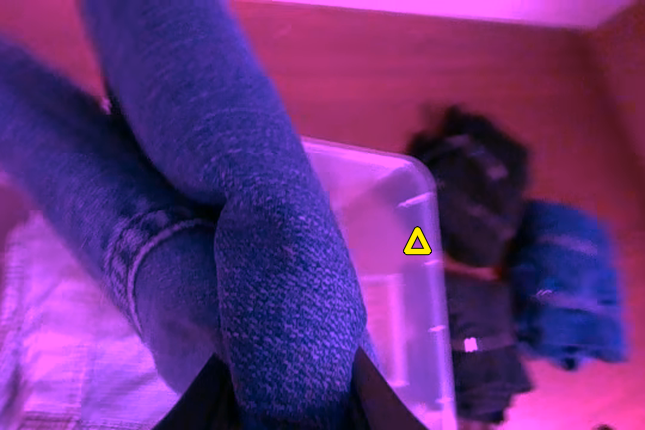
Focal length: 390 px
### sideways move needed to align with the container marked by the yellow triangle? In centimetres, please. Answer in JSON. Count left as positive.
{"left_cm": -10.2}

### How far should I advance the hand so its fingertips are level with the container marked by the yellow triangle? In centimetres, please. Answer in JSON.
{"result_cm": 20.6}

